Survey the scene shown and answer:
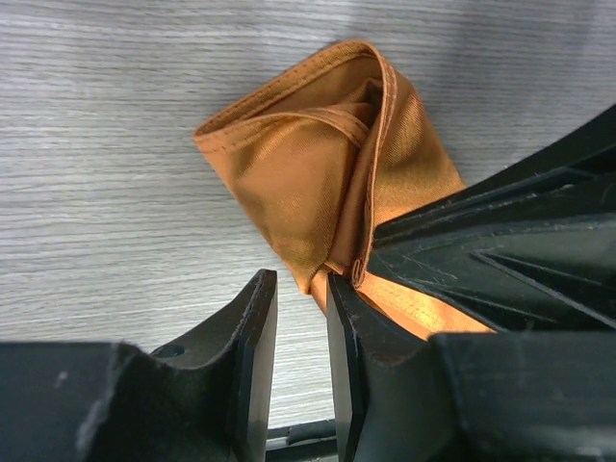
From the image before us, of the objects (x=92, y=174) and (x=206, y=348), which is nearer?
(x=206, y=348)

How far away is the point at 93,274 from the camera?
0.536ft

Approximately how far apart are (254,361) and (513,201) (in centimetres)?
8.2

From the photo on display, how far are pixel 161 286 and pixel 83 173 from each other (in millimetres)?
59

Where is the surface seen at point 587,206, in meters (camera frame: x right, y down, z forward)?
(0.068, -0.006, 0.091)

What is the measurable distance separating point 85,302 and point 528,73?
0.222 m

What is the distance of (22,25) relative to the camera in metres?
0.118

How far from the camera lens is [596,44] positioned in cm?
16.4

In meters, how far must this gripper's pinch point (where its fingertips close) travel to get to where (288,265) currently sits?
0.017

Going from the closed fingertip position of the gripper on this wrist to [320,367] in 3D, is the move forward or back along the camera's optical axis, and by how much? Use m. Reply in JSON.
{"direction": "forward", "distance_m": 0.074}

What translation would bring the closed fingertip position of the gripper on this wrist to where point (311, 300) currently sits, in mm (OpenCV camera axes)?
(5, 17, 48)

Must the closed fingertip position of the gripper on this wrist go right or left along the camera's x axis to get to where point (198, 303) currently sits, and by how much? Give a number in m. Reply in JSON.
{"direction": "left", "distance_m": 0.050}

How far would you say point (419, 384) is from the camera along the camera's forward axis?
4.1 centimetres

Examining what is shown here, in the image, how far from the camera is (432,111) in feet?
0.533

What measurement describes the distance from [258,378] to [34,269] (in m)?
0.123

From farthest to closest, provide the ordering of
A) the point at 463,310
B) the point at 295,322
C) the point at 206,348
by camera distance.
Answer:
the point at 295,322, the point at 463,310, the point at 206,348

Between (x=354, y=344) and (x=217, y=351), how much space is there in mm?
28

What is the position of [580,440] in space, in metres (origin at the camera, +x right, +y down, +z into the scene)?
(0.021, 0.016, 0.029)

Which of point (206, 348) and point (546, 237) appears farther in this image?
point (546, 237)

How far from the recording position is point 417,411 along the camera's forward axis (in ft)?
0.142

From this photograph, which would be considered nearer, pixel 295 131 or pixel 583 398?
pixel 583 398

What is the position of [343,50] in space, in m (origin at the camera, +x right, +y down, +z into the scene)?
(0.013, -0.068, 0.140)

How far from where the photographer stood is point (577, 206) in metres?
0.092

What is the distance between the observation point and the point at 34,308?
165mm

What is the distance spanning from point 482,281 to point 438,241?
0.069ft

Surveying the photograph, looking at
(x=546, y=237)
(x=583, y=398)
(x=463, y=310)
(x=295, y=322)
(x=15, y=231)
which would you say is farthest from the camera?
(x=295, y=322)

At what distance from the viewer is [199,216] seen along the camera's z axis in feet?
0.530
